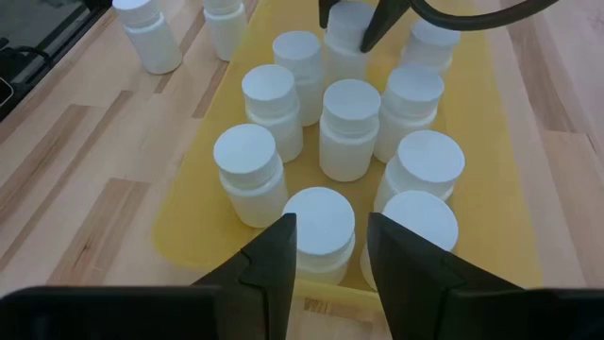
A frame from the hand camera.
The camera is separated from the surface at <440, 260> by seven centimetres.
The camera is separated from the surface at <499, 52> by thirty-two centimetres.
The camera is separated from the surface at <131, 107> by thirty centimetres.
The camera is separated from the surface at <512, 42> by thirty-three centimetres.
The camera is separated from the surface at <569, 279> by twenty centimetres.
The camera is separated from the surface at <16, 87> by thirty-one centimetres.
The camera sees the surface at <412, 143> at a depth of seventeen centimetres.
